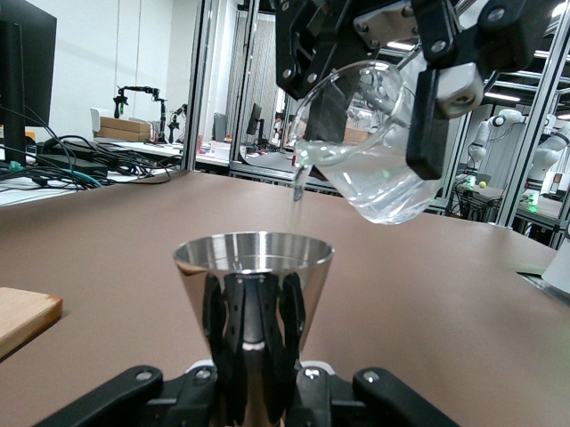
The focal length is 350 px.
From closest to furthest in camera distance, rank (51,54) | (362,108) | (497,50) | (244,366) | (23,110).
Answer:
(244,366)
(497,50)
(362,108)
(23,110)
(51,54)

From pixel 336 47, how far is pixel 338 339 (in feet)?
0.860

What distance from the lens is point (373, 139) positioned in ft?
0.699

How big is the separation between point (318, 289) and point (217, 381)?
4.5 centimetres

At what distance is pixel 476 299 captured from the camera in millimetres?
510

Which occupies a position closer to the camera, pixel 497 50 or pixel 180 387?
pixel 180 387

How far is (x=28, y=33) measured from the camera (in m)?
0.859

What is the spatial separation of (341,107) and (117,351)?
252mm

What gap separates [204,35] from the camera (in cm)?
116.6

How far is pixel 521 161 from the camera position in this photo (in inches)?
45.06

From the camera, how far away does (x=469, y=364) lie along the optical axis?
0.338 meters

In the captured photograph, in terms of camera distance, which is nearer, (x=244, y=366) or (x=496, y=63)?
(x=244, y=366)

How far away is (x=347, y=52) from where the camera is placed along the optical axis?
0.234 metres

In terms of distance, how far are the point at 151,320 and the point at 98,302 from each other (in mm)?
62

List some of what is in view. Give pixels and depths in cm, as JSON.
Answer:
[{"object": "jigger", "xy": [256, 294], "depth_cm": 9.4}, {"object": "cup", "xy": [370, 151], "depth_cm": 21.4}]

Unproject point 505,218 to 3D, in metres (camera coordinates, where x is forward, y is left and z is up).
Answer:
(1.187, -0.754, -0.003)

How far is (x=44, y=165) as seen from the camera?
0.848 m

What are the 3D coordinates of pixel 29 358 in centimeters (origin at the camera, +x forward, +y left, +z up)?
(24.9, 18.8, -10.2)
